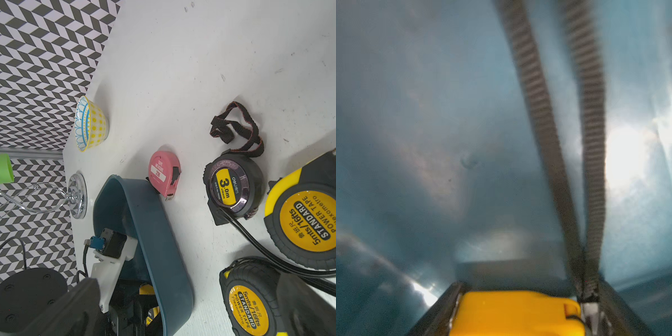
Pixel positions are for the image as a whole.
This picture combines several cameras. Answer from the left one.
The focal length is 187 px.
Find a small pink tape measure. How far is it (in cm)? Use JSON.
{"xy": [164, 174], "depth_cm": 27.0}
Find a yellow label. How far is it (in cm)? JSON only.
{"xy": [233, 186], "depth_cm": 17.4}
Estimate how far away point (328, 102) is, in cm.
15.0
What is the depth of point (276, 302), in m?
0.151
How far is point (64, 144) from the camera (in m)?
0.775
